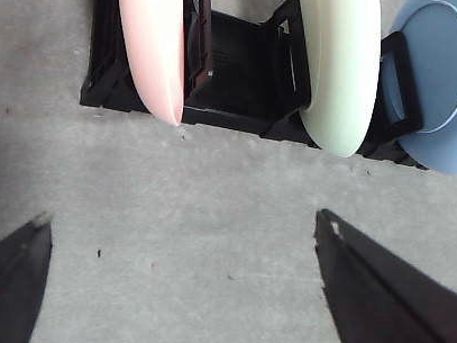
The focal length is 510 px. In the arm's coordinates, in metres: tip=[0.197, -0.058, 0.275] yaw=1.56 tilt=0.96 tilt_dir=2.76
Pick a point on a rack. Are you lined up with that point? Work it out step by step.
Rack: at (237, 77)
Where the gripper would land if it went straight down: (3, 330)
Error right in the picture ≈ 0.172 m
Error up in the picture ≈ 0.222 m
Picture right, in the arm's axes = (cos(yaw), sin(yaw)) = (cos(1.56), sin(1.56)) = (0.011, 1.000)
Picture up, in the arm's axes = (-sin(yaw), cos(yaw)) = (-1.000, 0.011)
Move = error right * picture right + error up * picture up = 0.172 * (0.011, 1.000) + 0.222 * (-1.000, 0.011) = (-0.220, 0.174) m
New position = tip + move = (0.197, -0.058) + (-0.220, 0.174) = (-0.023, 0.116) m
Distance to move = sqrt((-0.220)^2 + 0.174^2) = 0.280 m
Lined up (within 0.02 m)? 0.280 >= 0.02, so no
